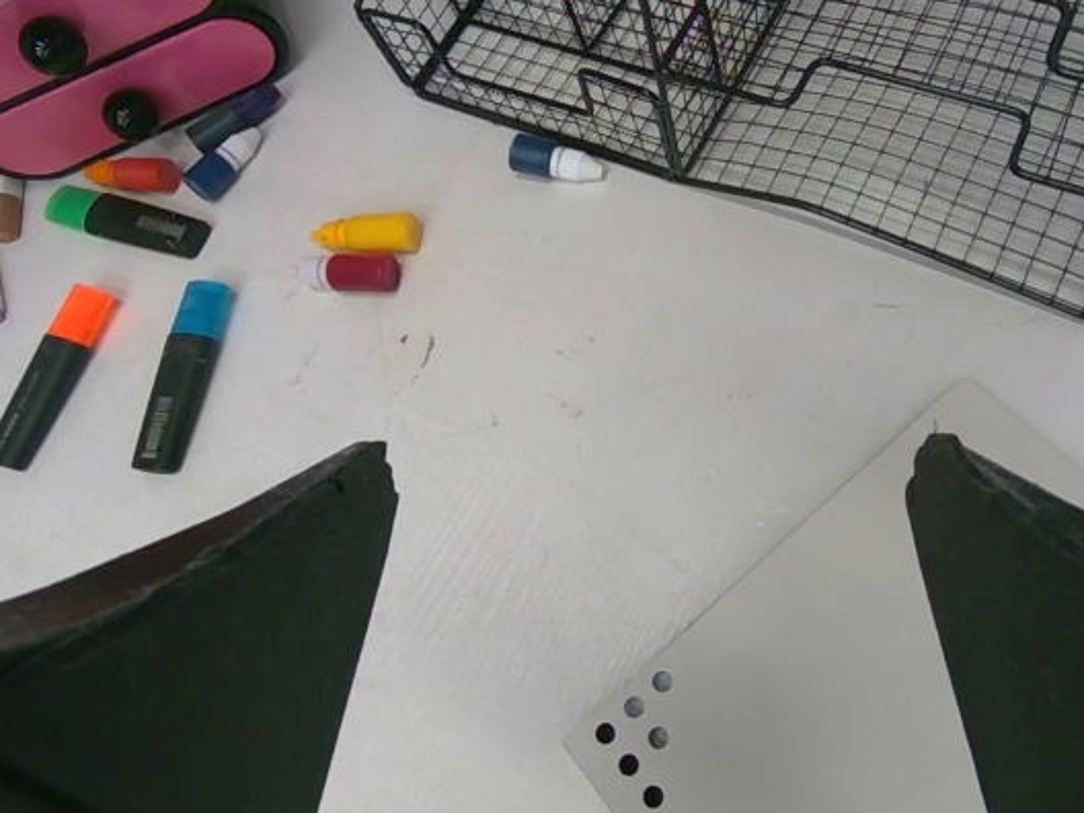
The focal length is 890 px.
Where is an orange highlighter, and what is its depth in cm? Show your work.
Pixel: (66, 345)
Opposite edges: (2, 466), (98, 291)
Apparent size = √((98 - 2)² + (466 - 291)²) = 200 px
Actual size ≈ 10.5 cm
Distance from the camera = focal length × actual size / apparent size = 890 × 10.5 / 200 = 46.7 cm
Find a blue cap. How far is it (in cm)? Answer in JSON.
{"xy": [206, 304], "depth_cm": 48.1}
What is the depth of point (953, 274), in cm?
42.8
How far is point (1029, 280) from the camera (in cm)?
42.0
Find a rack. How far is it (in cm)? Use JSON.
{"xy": [955, 48], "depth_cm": 48.1}
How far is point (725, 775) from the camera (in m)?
0.348
